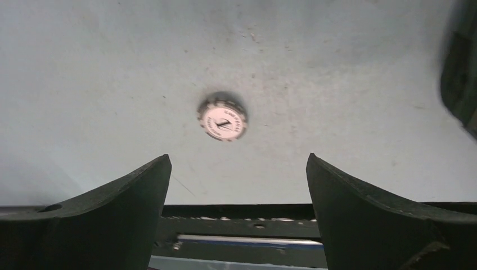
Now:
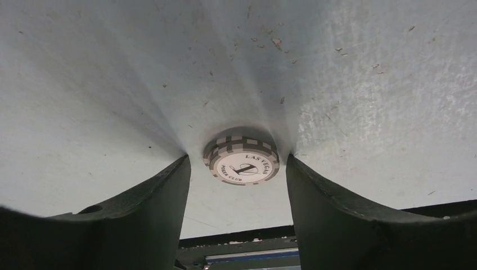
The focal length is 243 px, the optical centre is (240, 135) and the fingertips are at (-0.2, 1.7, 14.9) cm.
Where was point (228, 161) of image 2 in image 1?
[213, 114]
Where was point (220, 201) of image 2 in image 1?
[202, 161]
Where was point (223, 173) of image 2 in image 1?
[208, 125]
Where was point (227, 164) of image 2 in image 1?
[212, 117]
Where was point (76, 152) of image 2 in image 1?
[114, 92]
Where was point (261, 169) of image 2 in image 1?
[234, 126]
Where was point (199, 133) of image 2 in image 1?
[199, 91]
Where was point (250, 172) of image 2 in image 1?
[226, 128]
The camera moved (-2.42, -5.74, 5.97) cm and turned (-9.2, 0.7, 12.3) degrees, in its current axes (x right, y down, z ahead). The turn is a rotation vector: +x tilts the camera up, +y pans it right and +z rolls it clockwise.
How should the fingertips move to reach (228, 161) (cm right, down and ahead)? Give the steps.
Same point in image 1: (213, 114)
Lens distortion: small
Corrected for the turn = (213, 114) rotated by (9.2, -0.7, -12.3) degrees = (201, 81)
Parallax in y = 81 − 161 = -80 px
Pixels from centre = 81 − 135 = -54 px
Depth = (focal length × move down − pixels from centre × move ahead) / parallax = (243 × (-5.74) − (-54) × 5.97) / (-80) = (-1394.82 − (-322.38)) / (-80) = -1072.44 / (-80) = 13.4 cm
Right of the camera = (x − centre x) × depth / focal length = (228 − 240) × 13.4 / 243 = -0.7 cm
Down from the camera = (y − centre y) × depth / focal length = (161 − 135) × 13.4 / 243 = 1.4 cm
Offset = (right, down, depth) − fingertips = (-0.7, 1.4, 13.4) − (-0.2, 1.7, 14.9) = (-0.5, -0.3, -1.5) cm
Between the fingers? maybe
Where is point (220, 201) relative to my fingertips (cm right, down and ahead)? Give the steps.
Same point in image 1: (202, 161)
Lens distortion: small
Corrected for the turn = (202, 161) rotated by (9.2, -0.7, -12.3) degrees = (201, 130)
Parallax in y = 130 − 201 = -71 px
Pixels from centre = 130 − 135 = -5 px
Depth = (focal length × move down − pixels from centre × move ahead) / parallax = (243 × (-5.74) − (-5) × 5.97) / (-71) = (-1394.82 − (-29.85)) / (-71) = -1364.97 / (-71) = 19.2 cm
Right of the camera = (x − centre x) × depth / focal length = (220 − 240) × 19.2 / 243 = -1.6 cm
Down from the camera = (y − centre y) × depth / focal length = (201 − 135) × 19.2 / 243 = 5.2 cm
Offset = (right, down, depth) − fingertips = (-1.6, 5.2, 19.2) − (-0.2, 1.7, 14.9) = (-1.4, 3.5, 4.3) cm
Between the fingers? no
